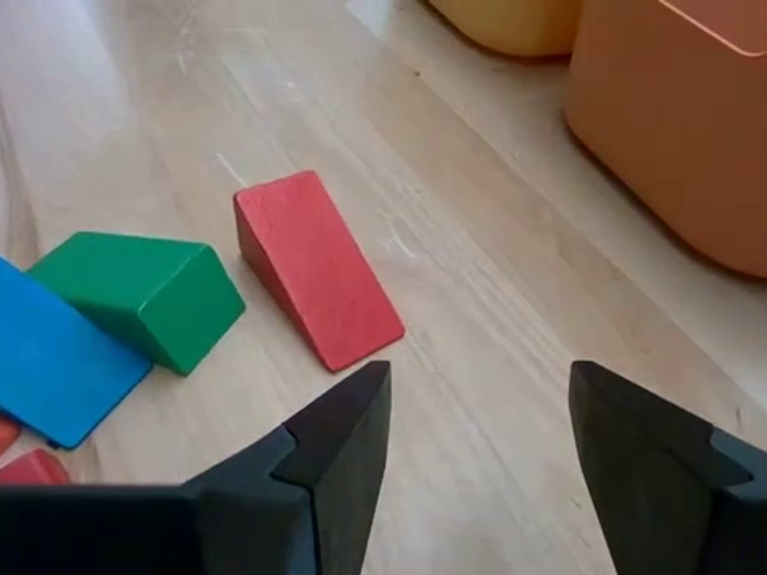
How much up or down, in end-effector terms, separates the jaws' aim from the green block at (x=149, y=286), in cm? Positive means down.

-0.8

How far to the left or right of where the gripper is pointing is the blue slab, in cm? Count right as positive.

-11.7

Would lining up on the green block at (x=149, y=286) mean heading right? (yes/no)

no

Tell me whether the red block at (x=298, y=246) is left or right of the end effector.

left

